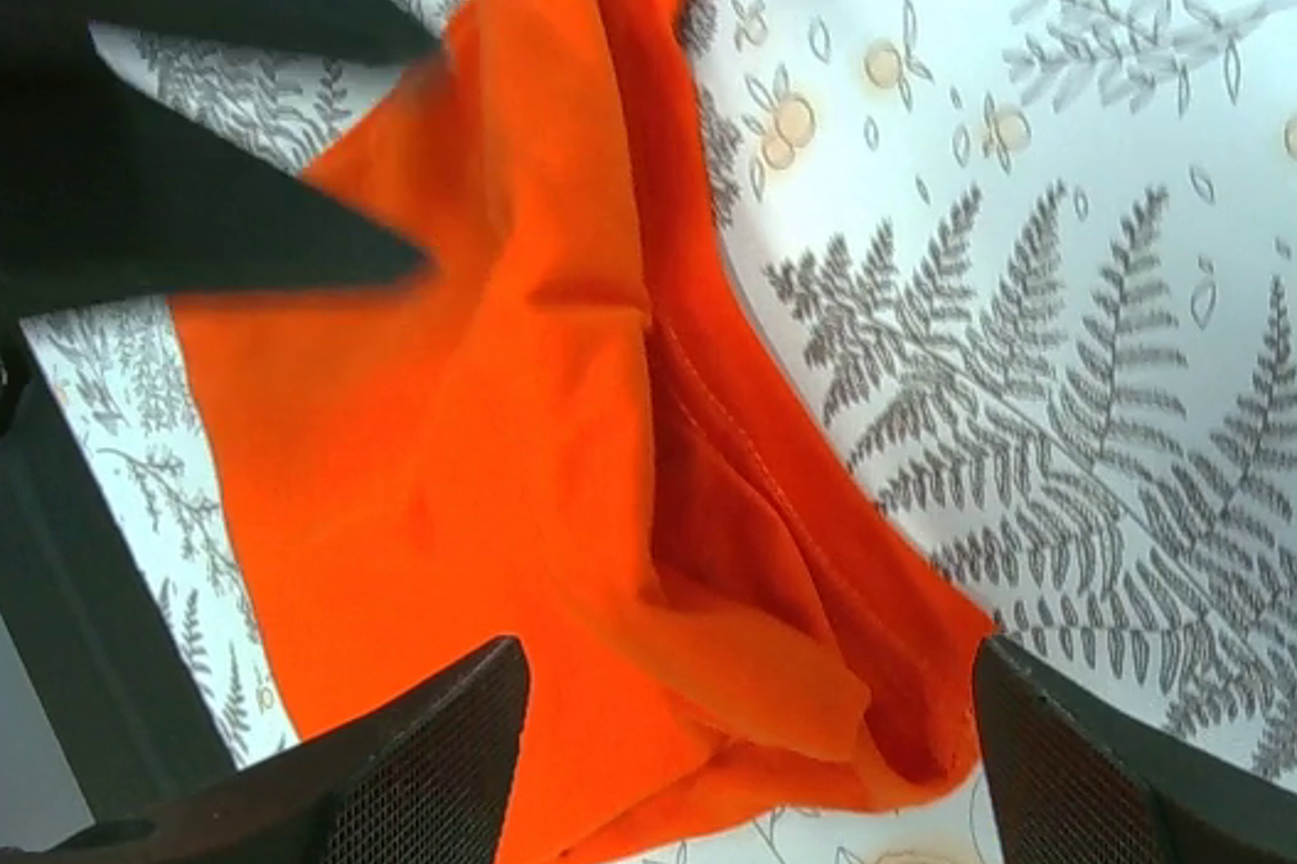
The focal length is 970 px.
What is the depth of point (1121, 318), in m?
0.195
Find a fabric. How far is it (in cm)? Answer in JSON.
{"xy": [545, 441], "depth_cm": 19.0}
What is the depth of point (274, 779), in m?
0.090
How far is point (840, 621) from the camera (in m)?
0.228
